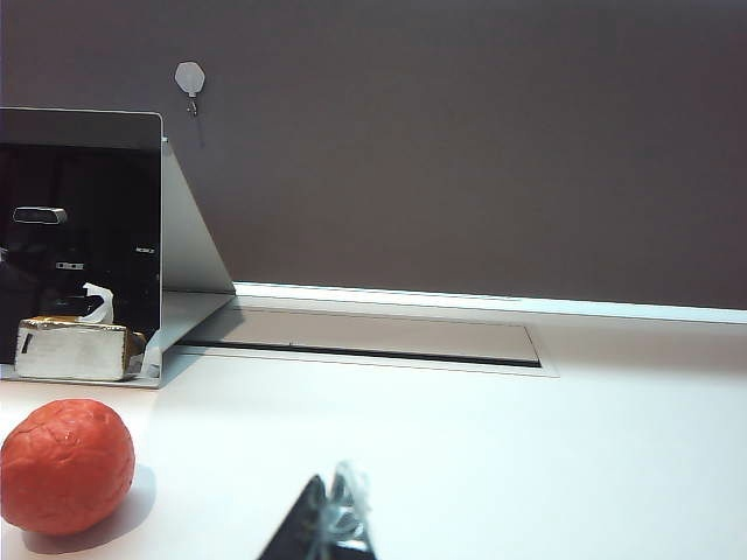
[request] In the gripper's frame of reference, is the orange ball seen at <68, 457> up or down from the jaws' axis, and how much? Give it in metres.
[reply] 0.149m down
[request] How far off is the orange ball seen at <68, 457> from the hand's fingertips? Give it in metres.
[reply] 0.254m
